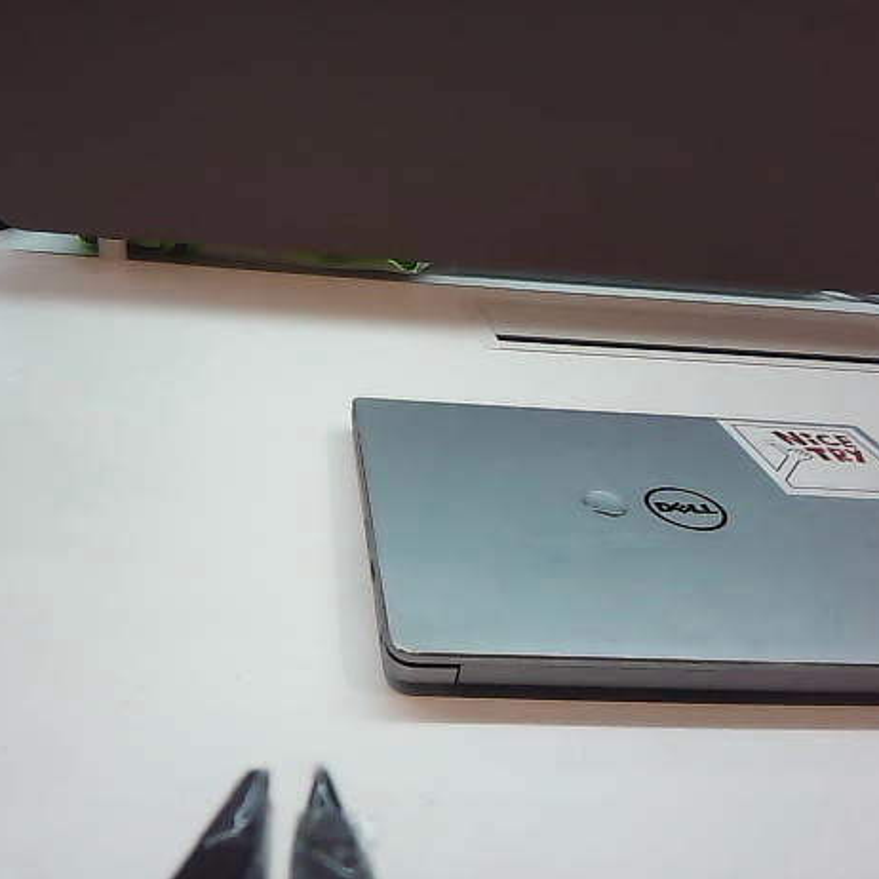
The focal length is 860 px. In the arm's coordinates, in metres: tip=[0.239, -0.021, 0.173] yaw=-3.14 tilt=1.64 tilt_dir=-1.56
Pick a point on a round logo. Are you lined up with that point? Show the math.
Round logo: pixel (685, 508)
Going straight down, the gripper lands: below the image
Offset right in the image ≈ 0.176 m
Offset up in the image ≈ 0.321 m
Image right, in the arm's axes = (cos(yaw), sin(yaw)) = (cos(-3.14), sin(-3.14)) = (-1.000, -0.002)
Image up, in the arm's axes = (-sin(yaw), cos(yaw)) = (0.002, -1.000)
Move = offset right * image right + offset up * image up = 0.176 * (-1.000, -0.002) + 0.321 * (0.002, -1.000) = (-0.175, -0.321) m
Goal = tip + move = (0.239, -0.021) + (-0.175, -0.321) = (0.064, -0.342) m
Distance to move = sqrt((-0.175)^2 + (-0.321)^2) = 0.366 m
Lined up (within 0.02 m)? 0.366 >= 0.02, so no
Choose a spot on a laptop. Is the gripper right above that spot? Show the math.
Laptop: pixel (562, 550)
Going straight down, the gripper lands: below the image
Offset right in the image ≈ 0.103 m
Offset up in the image ≈ 0.272 m
Image right, in the arm's axes = (cos(yaw), sin(yaw)) = (cos(-3.14), sin(-3.14)) = (-1.000, -0.002)
Image up, in the arm's axes = (-sin(yaw), cos(yaw)) = (0.002, -1.000)
Move = offset right * image right + offset up * image up = 0.103 * (-1.000, -0.002) + 0.272 * (0.002, -1.000) = (-0.102, -0.272) m
Goal = tip + move = (0.239, -0.021) + (-0.102, -0.272) = (0.137, -0.293) m
Distance to move = sqrt((-0.102)^2 + (-0.272)^2) = 0.290 m
Lined up (within 0.02 m)? 0.290 >= 0.02, so no
